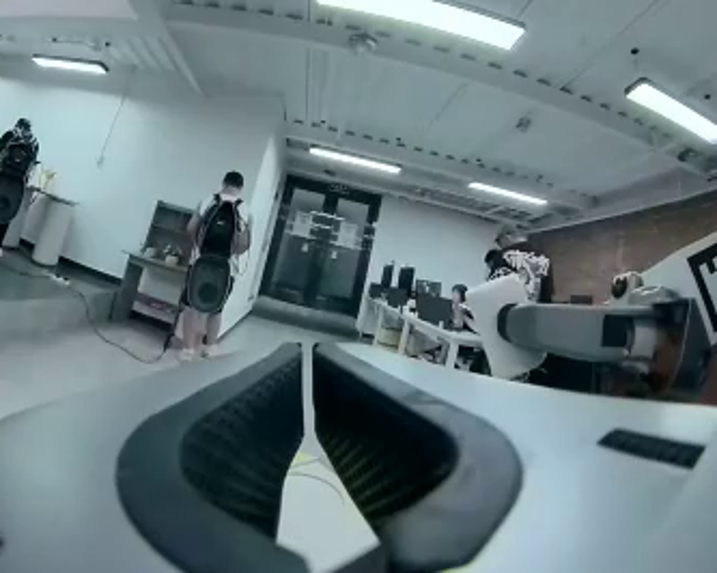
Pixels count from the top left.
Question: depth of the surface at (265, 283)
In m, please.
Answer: About 4.940 meters from the camera.

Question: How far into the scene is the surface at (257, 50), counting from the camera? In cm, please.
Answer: That's 241.4 centimeters.

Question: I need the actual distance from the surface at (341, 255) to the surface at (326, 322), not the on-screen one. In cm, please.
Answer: Estimated: 106.3 centimeters.

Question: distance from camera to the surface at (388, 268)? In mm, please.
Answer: The surface at (388, 268) sits about 5152 millimeters away.

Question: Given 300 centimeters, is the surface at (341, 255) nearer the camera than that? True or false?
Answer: False.

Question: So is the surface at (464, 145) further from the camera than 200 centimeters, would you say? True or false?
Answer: True.

